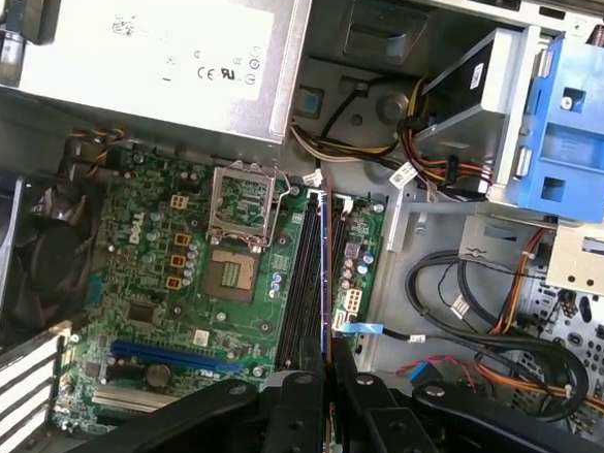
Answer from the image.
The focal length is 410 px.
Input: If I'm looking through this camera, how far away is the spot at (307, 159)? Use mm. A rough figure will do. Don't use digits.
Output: three hundred fifty-one millimetres
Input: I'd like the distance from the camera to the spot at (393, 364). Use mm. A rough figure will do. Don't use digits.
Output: three hundred sixty-eight millimetres
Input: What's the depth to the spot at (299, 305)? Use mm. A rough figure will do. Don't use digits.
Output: three hundred forty-three millimetres
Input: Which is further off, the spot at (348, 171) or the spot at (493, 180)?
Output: the spot at (348, 171)
